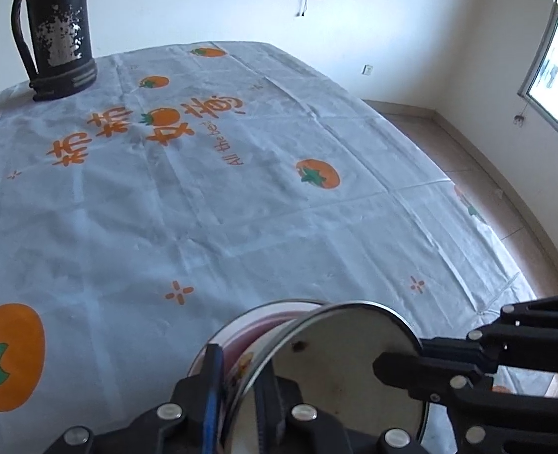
Verify: pixel x=429, y=394 has smaller depth from the camera than pixel x=211, y=75.
Options: Yes | No
Answer: Yes
Straight-line distance, pixel x=189, y=215 to pixel x=91, y=405?
Options: 93 mm | 180 mm
Answer: 180 mm
What's the z-distance of pixel x=326, y=66 from the camera?
Options: 1280 mm | 3518 mm | 772 mm | 2122 mm
Answer: 2122 mm
depth of pixel x=157, y=294
Options: 104 mm | 208 mm
Answer: 208 mm
camera to pixel x=136, y=195 distance pls
Options: 271 mm | 440 mm
Answer: 271 mm
Between pixel x=91, y=405 and pixel x=189, y=215, which is further from where the shot was taken?
Options: pixel x=91, y=405 | pixel x=189, y=215
Answer: pixel x=189, y=215
